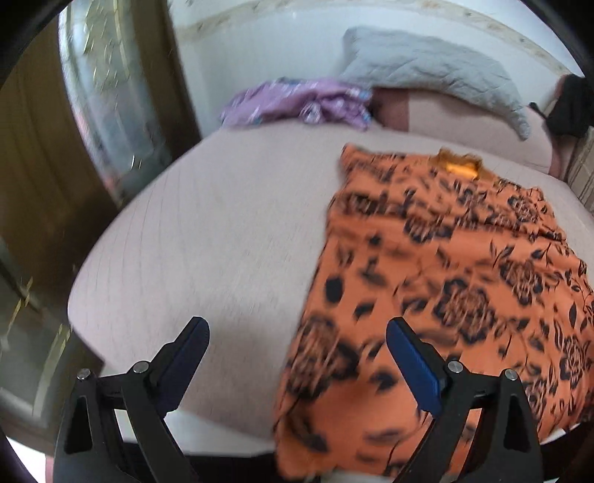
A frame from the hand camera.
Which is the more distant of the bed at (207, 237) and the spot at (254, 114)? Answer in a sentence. The spot at (254, 114) sits farther back.
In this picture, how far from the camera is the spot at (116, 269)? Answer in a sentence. The depth is 278 millimeters.
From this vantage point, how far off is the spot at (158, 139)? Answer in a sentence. I'd estimate 756 millimeters.
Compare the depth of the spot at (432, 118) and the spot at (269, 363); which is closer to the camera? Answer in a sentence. The spot at (269, 363) is closest.
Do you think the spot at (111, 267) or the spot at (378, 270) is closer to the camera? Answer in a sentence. The nearer one is the spot at (378, 270).
